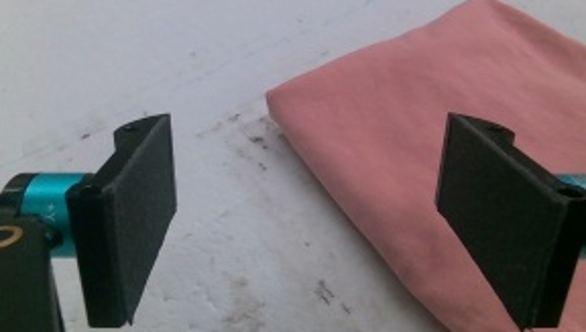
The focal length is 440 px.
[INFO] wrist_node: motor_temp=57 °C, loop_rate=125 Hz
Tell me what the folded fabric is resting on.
The folded fabric is resting on a scuffed white surface.
What's the distance from my viewpoint to the point at (74, 78) (metres)?
0.241
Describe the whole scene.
A piece of folded pink fabric lies on a white surface marked with dark scuffs and smudges. Two black gripper jaws with teal parts behind them reach in from the left and right edges of the view.
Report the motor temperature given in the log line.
The motor temperature is 57 °C.
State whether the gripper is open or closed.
The gripper is open.
Next: the point at (204, 255) or the point at (275, 168), which is closer to the camera?
point at (204, 255)
hey which is further back, the cloth at pixel (487, 88) or the point at (265, 29)
point at (265, 29)
